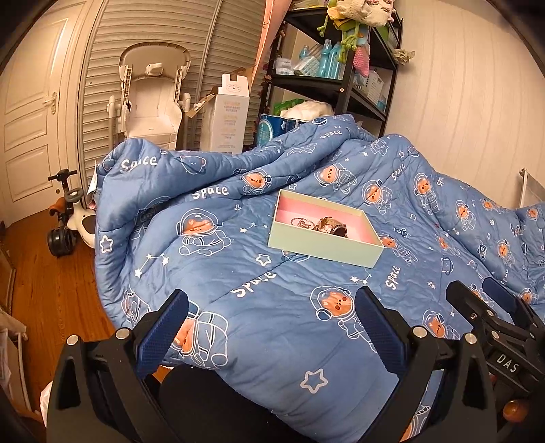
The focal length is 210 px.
From where the picture was taken, the spot at pixel column 363, row 146 is about 556 mm away.
Measured from the camera, the spot at pixel column 294, row 196 is 452 mm away.
The estimated depth of the spot at pixel column 164, row 342 from the camera is 75 mm.
The camera's distance to the spot at pixel column 179, row 76 comes out to 966 mm.
As for the spot at pixel column 296, row 332 and the spot at pixel column 451, row 230, the farther away is the spot at pixel column 451, row 230.
The spot at pixel column 272, row 282 is at a depth of 276 mm.
Between the spot at pixel column 451, row 230 and the spot at pixel column 294, row 196, the distance is 556 mm.
